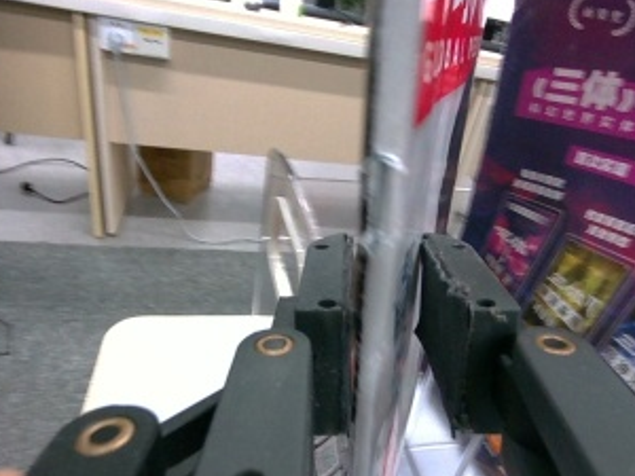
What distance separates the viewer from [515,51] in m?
0.233

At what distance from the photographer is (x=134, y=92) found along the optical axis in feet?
4.401

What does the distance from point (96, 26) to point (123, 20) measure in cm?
7.2

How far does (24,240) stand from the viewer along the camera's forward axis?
4.859 feet

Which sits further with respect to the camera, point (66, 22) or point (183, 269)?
point (183, 269)

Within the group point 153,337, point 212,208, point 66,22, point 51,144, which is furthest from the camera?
point 51,144

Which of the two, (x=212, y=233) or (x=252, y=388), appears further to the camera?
(x=212, y=233)

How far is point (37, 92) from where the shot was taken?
1301 millimetres

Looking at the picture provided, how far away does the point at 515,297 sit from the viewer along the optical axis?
9.88 inches

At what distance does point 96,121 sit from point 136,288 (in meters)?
0.496

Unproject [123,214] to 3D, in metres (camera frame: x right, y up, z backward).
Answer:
(-0.691, 0.083, -1.692)

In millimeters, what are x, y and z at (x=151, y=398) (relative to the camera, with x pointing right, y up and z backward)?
(-97, -94, -274)

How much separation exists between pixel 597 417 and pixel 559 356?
1.3 cm

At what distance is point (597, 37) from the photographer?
19.5 cm

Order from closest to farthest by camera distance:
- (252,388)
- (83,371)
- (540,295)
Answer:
(252,388), (540,295), (83,371)

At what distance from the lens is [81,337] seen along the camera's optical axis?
1.173 meters

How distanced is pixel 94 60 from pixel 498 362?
1.439 m

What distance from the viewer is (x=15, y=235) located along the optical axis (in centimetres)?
149.5

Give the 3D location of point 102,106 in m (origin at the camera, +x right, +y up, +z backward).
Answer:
(-0.608, 0.373, -1.344)

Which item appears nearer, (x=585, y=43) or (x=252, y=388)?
(x=252, y=388)

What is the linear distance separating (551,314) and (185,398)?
212 millimetres

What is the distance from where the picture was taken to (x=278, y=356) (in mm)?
68

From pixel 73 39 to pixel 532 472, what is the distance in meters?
1.458
